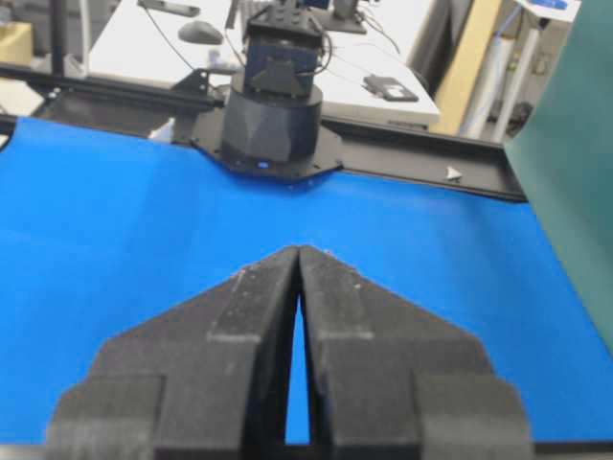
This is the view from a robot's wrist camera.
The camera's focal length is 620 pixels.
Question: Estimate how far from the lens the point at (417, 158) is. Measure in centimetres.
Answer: 92.9 cm.

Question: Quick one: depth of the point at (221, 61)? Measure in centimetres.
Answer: 113.8 cm.

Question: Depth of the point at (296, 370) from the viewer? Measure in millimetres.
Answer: 512 mm.

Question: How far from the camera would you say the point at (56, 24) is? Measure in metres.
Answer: 0.898 m.

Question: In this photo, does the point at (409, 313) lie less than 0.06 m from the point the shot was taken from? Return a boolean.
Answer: False

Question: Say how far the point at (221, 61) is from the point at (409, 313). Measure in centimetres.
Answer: 110.0 cm.

